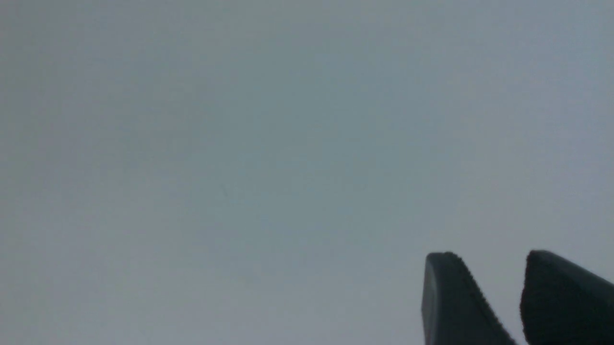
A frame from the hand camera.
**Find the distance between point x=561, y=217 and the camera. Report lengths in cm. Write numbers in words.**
forty-two centimetres

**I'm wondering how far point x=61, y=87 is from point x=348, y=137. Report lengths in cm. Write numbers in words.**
twenty-eight centimetres

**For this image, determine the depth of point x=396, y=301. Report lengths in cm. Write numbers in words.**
forty-two centimetres

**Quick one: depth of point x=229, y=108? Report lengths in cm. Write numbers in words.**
forty-two centimetres

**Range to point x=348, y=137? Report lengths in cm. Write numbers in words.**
forty-two centimetres

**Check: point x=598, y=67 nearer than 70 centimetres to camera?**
yes

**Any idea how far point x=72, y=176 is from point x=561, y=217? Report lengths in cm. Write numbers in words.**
forty-seven centimetres

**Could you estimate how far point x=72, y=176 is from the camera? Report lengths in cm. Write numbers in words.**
forty-three centimetres

